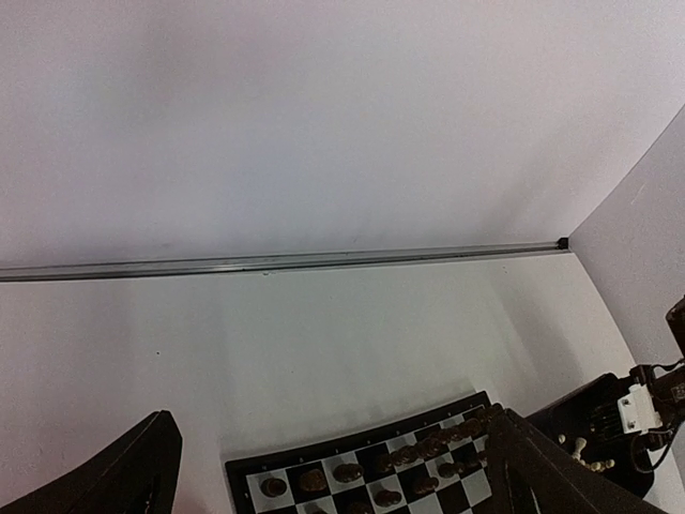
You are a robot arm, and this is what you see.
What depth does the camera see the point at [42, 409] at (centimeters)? about 22.7 centimeters
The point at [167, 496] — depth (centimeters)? about 8.0 centimeters
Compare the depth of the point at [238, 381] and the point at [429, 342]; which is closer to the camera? the point at [238, 381]
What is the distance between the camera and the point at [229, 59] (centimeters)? about 23.1 centimeters
